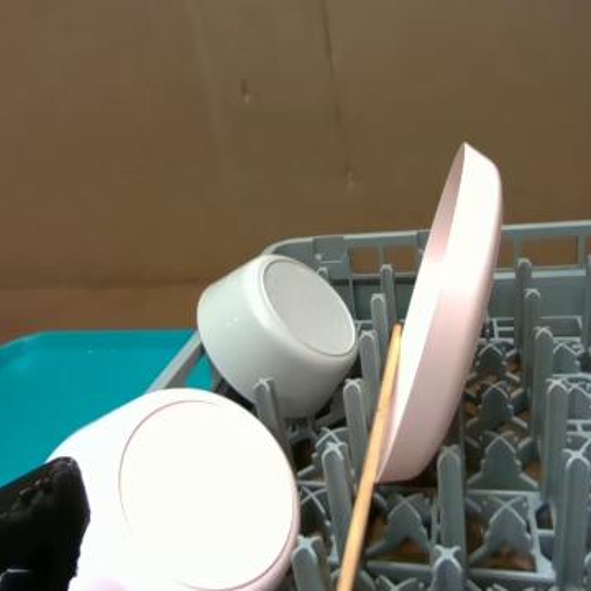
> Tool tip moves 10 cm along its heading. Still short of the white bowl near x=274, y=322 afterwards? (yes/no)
yes
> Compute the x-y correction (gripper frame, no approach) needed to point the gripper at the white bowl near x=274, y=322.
Shift 4.0 cm left and 8.1 cm down.
